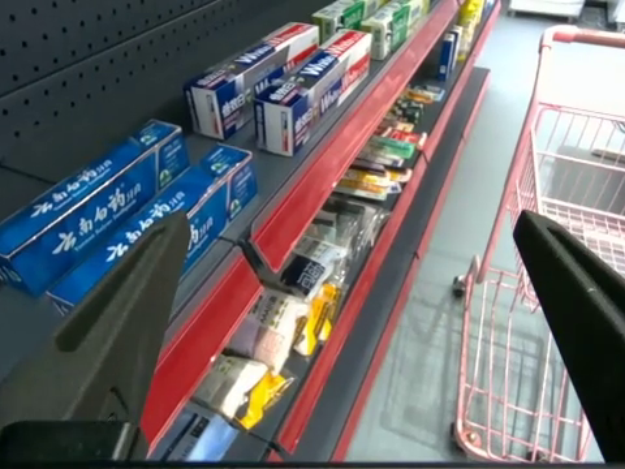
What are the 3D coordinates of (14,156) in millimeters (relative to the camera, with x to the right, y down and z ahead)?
(-322, -84, 475)

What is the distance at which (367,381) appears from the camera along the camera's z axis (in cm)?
112.5

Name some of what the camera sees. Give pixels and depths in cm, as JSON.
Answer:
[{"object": "blue toothpaste boxes", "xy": [103, 214], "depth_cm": 34.8}]

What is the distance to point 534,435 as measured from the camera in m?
1.116

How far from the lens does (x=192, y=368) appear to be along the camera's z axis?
0.301 m

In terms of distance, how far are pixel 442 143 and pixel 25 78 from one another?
5.197ft

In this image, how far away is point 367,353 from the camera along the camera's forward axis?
1.156 metres

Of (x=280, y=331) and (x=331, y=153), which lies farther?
(x=280, y=331)

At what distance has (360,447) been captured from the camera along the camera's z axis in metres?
1.105

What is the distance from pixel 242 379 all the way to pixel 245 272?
386mm

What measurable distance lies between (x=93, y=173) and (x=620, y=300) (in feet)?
1.184

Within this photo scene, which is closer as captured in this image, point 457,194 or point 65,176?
point 65,176

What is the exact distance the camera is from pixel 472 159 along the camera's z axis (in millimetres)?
1983

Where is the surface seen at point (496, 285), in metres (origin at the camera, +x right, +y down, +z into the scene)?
(0.641, 0.179, 1.463)

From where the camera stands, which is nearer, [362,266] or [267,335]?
[267,335]

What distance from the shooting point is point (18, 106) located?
1.544ft

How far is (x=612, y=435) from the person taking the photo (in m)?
0.084

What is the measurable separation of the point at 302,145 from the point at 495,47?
2961mm
